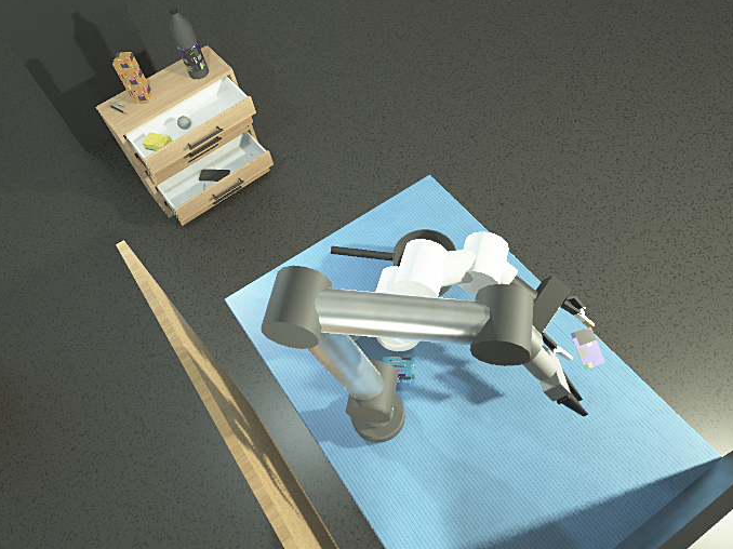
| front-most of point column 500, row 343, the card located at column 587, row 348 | Point column 500, row 343 |
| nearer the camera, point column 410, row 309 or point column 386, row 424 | Point column 410, row 309 |
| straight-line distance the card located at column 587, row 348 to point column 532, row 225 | 1.44 meters |
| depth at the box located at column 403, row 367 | 1.51 meters |
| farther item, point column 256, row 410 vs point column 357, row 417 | Point column 256, row 410 |
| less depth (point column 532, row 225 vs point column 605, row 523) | Point column 605, row 523 |
